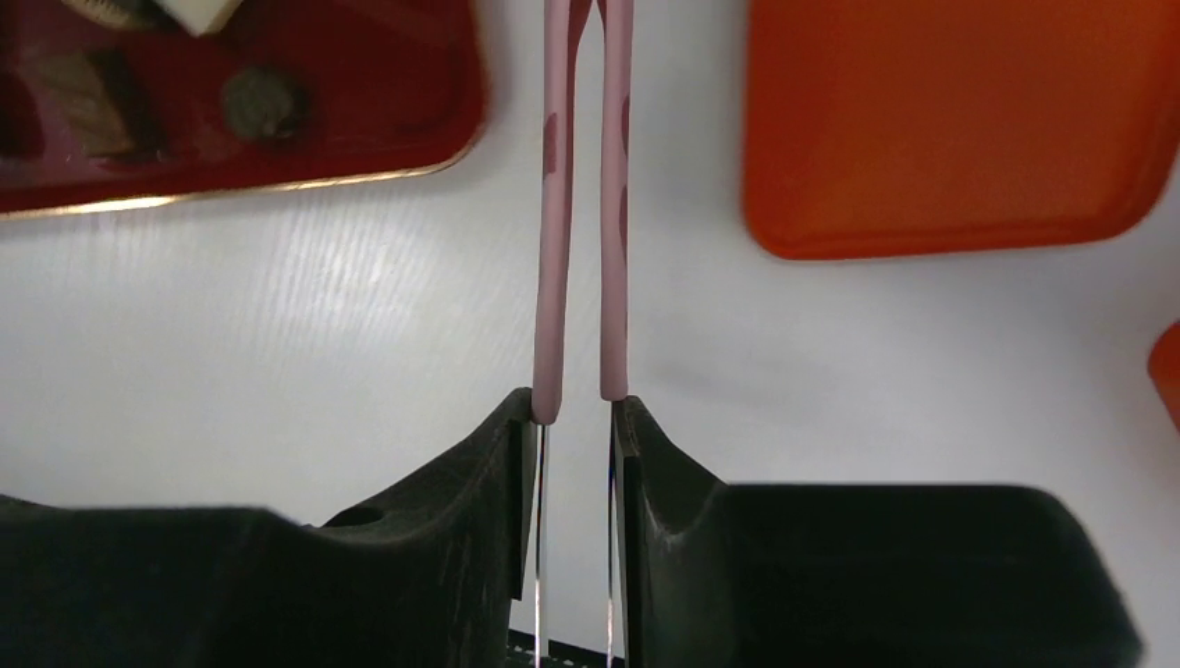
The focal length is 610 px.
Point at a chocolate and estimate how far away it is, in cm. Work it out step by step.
Position in the image: (88, 77)
Edges: (68, 123), (136, 82)
Size in the image = √((136 − 68)² + (123 − 82)²) = 79 px
Real size ≈ 2.6 cm
Distance = focal length × real size ÷ size in the image = 610 × 2.6 ÷ 79 = 20.1 cm
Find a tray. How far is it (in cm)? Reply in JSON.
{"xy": [383, 59], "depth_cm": 22.0}
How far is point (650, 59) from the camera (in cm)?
23.2
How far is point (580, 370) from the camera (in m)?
0.282
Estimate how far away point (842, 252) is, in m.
0.267
